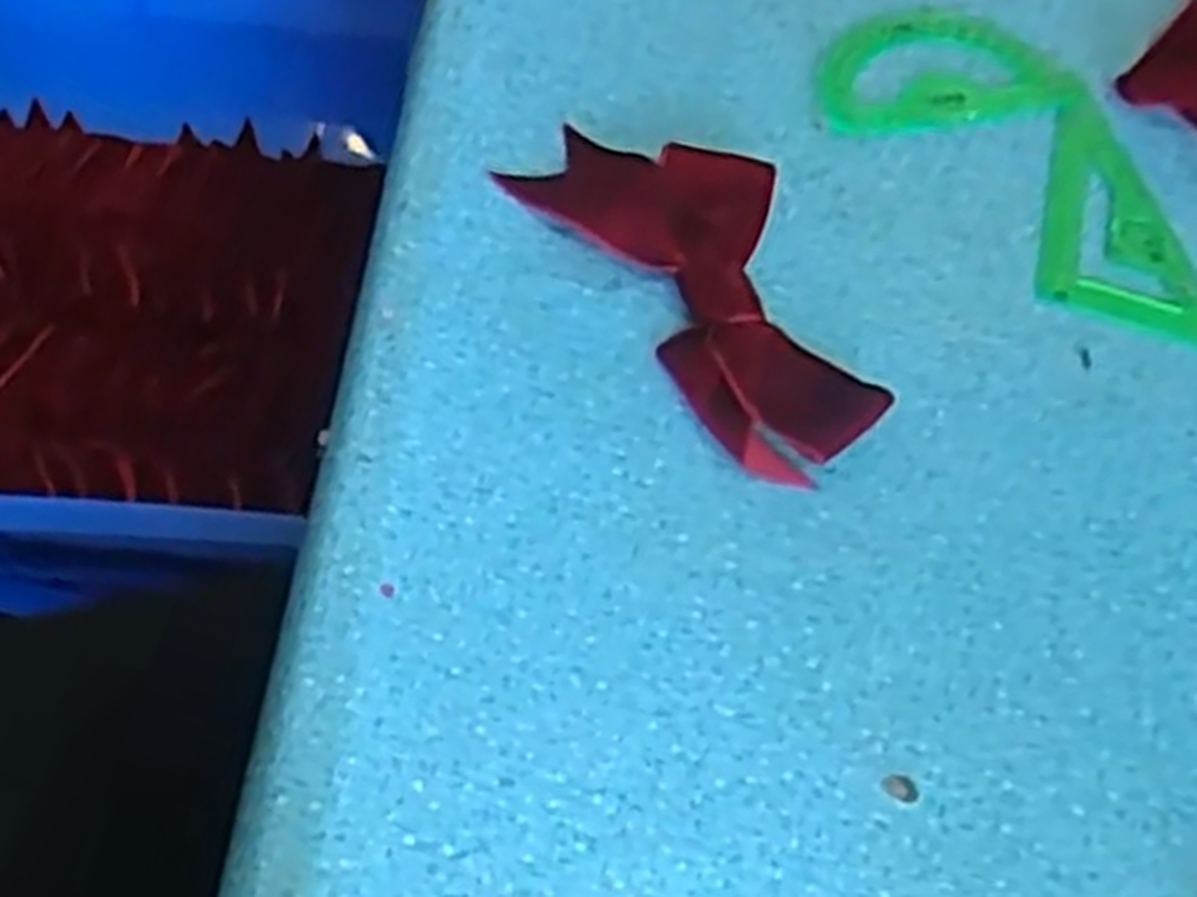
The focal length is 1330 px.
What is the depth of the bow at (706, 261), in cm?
43.2
